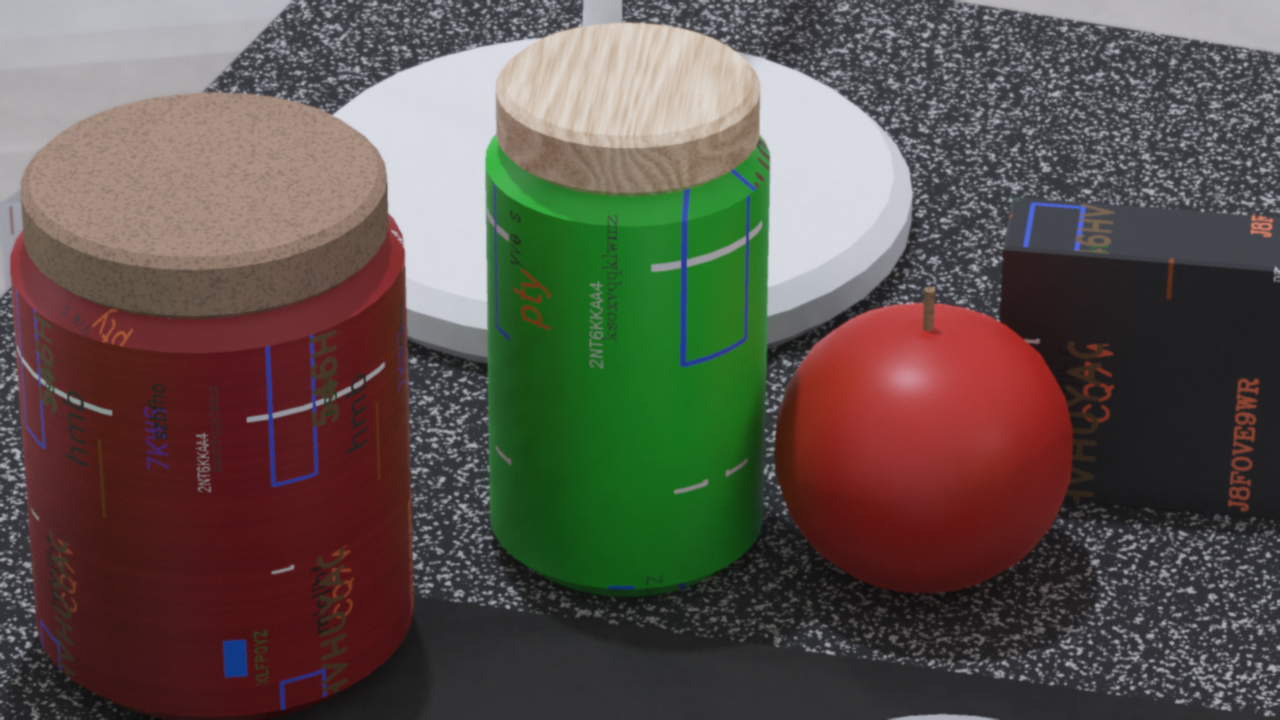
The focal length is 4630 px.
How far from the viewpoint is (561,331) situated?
40.61 inches

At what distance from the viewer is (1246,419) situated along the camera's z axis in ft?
3.565

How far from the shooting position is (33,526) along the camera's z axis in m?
1.020

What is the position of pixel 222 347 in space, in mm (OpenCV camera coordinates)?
(-87, -3, 966)

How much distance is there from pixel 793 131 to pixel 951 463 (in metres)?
0.217

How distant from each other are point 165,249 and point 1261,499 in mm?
285

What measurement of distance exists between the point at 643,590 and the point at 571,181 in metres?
0.106

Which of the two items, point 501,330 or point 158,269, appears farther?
point 501,330

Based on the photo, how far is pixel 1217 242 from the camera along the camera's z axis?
1.076 metres

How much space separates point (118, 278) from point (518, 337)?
0.113m

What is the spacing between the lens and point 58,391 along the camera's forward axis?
0.985 metres

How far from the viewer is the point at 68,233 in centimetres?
96.9

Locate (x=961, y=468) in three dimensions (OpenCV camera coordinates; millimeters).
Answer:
(72, 24, 1034)

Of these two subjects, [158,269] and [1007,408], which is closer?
[158,269]

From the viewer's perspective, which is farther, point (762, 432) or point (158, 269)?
point (762, 432)

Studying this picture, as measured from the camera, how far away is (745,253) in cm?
103.3

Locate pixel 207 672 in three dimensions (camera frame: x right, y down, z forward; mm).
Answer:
(-94, 68, 1007)

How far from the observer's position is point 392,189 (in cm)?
120.2

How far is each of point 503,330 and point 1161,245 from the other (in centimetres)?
15.6

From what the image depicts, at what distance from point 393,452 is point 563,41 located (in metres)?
0.106

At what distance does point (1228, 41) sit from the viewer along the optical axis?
2.678 metres
